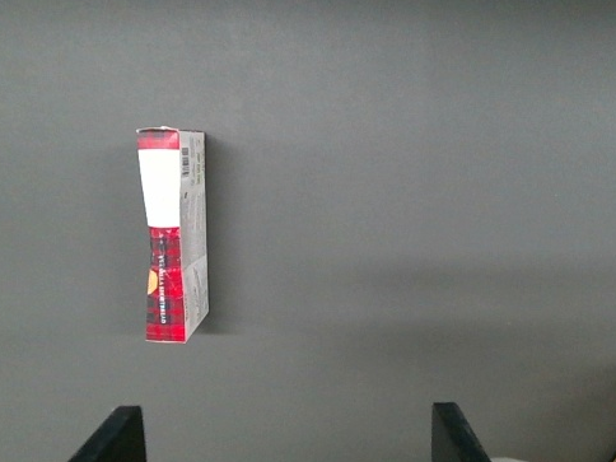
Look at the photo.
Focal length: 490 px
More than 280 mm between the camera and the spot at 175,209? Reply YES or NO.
YES

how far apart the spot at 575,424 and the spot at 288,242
41.9 cm

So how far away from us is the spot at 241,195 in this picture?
54.9 cm

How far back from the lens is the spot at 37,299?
57.3 cm

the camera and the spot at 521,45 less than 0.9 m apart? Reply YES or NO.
YES

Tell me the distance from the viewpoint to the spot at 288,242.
55.8 cm

